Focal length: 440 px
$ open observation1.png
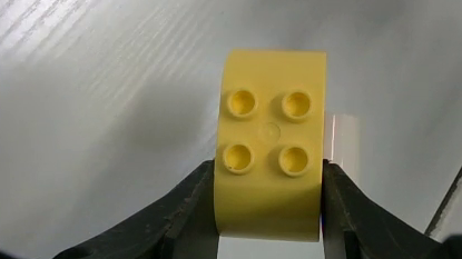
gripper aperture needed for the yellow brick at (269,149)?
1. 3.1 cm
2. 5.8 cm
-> 1
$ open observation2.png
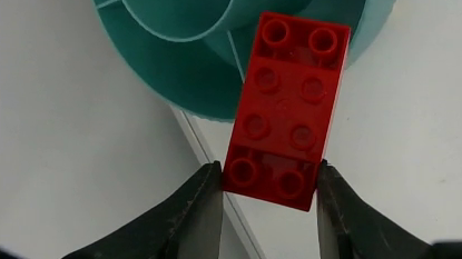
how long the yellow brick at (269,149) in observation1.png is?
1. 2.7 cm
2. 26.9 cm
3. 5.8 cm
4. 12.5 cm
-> 3
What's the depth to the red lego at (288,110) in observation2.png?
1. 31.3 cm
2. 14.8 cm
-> 2
